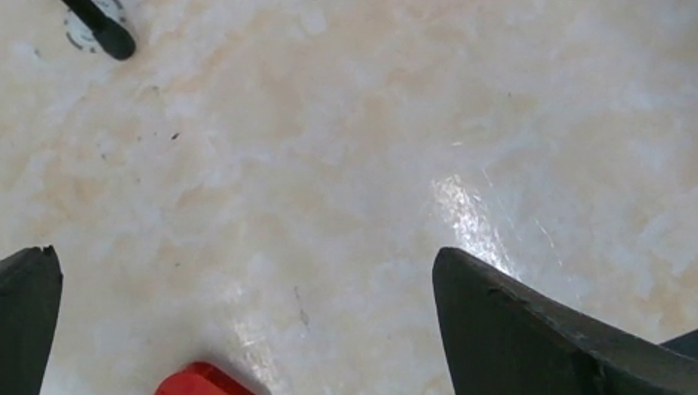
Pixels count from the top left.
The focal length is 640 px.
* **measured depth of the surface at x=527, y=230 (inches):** 15
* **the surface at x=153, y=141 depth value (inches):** 15
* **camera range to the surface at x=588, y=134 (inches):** 15
